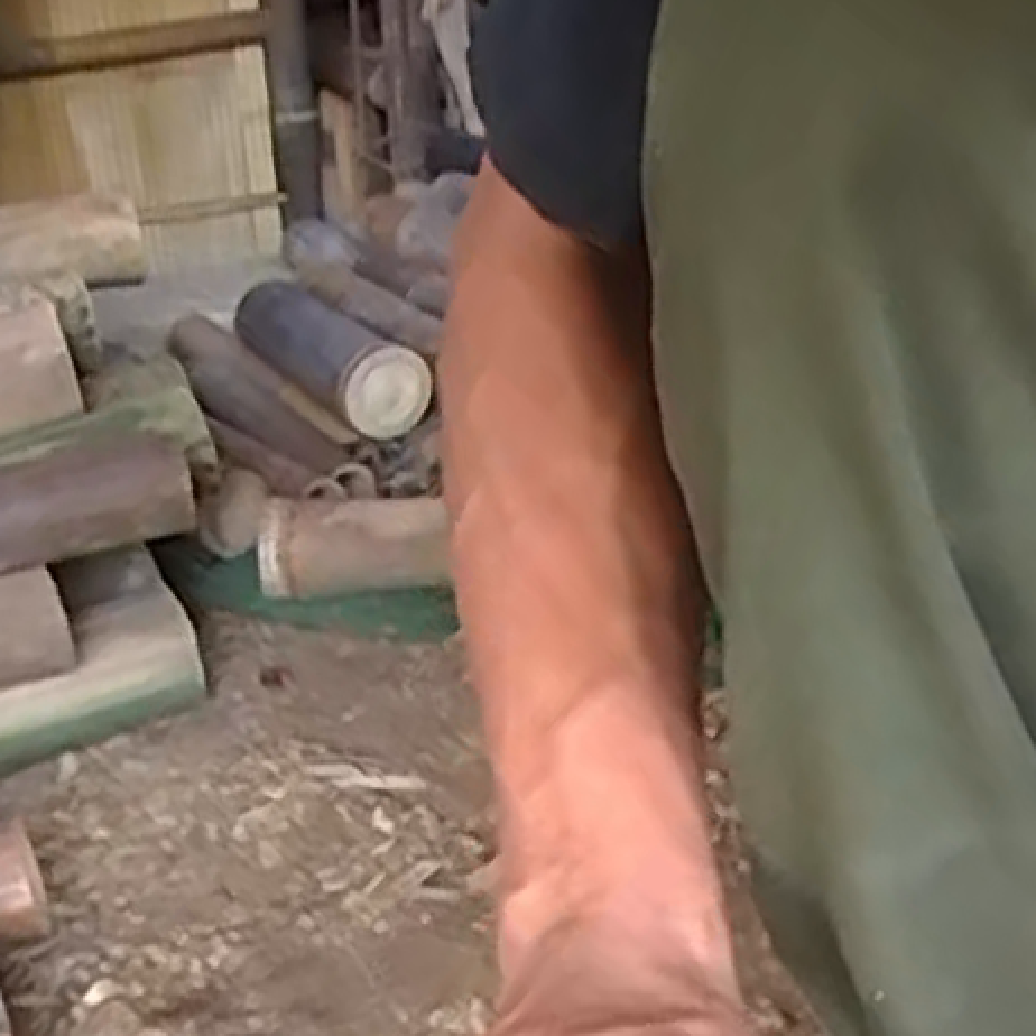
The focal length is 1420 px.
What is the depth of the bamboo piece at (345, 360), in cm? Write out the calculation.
Edge pixels: (243, 296), (423, 417)
True size ~ 19.3 cm
Apparent size = sqrt((423 - 243)**2 + (417 - 296)**2) = 217 px
Depth = focal length * true size / apparent size = 1420 * 19.3 / 217 = 126.3 cm
